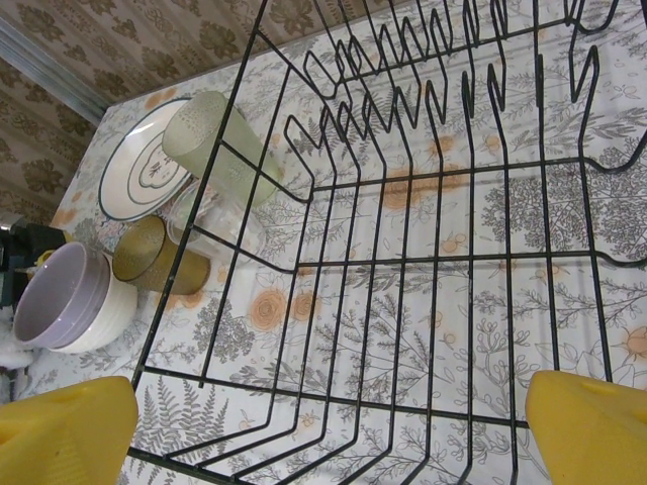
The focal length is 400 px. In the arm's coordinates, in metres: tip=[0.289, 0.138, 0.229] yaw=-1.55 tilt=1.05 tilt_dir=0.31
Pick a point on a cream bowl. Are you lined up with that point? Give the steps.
Cream bowl: at (113, 308)
Going straight down, the gripper lands at: (478, 443)
Gap right in the image ≈ -0.332 m
Gap up in the image ≈ 0.139 m
Image right, in the arm's axes = (cos(yaw), sin(yaw)) = (cos(-1.55), sin(-1.55)) = (0.021, -1.000)
Image up, in the arm's axes = (-sin(yaw), cos(yaw)) = (1.000, 0.021)
Move = gap right × image right + gap up × image up = -0.332 × (0.021, -1.000) + 0.139 × (1.000, 0.021) = (0.132, 0.335) m
Target = tip + move = (0.289, 0.138) + (0.132, 0.335) = (0.421, 0.473) m
Length of the move = √(0.132² + 0.335²) = 0.360 m
Lined up (within 0.02 m)? 0.360 ≥ 0.02, so no
